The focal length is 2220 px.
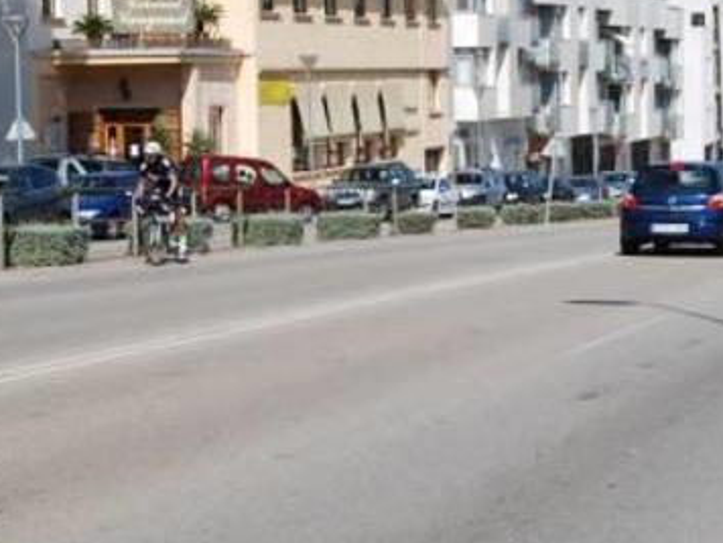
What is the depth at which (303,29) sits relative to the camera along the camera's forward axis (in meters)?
64.4

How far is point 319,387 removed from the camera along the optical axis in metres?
15.3

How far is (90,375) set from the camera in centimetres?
1594

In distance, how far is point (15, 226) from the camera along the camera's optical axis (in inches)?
1295

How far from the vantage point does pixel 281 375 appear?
16087mm

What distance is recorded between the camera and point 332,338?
1912 centimetres

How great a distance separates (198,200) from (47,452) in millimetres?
30616

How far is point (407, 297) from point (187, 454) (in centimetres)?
1226

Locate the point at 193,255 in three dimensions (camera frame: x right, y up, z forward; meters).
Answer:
(-2.66, 0.26, 35.59)

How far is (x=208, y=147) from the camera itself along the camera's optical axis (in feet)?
189

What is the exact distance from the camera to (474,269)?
30.3m

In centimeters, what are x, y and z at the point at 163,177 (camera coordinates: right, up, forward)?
(-298, 141, 3373)

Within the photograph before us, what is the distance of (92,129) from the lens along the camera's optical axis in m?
59.0

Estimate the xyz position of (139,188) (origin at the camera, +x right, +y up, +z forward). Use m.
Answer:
(-3.35, 1.26, 33.79)
